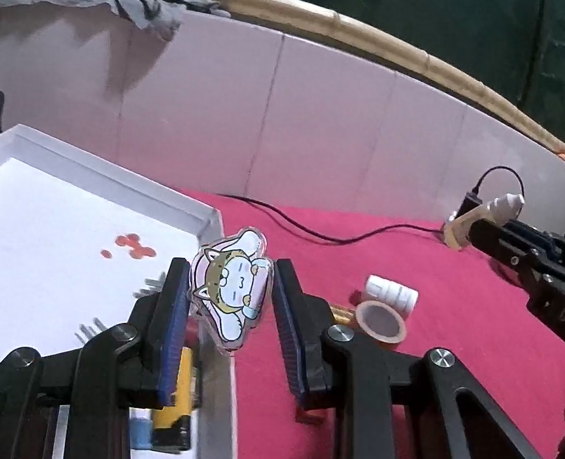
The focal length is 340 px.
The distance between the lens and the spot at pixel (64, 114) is 36.9 centimeters.
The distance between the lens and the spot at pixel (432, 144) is 58.4 centimeters.
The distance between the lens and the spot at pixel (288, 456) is 19.9 centimeters.
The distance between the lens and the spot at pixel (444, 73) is 56.4 centimeters.
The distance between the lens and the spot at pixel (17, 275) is 19.9 centimeters.
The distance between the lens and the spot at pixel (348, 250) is 47.7 centimeters.
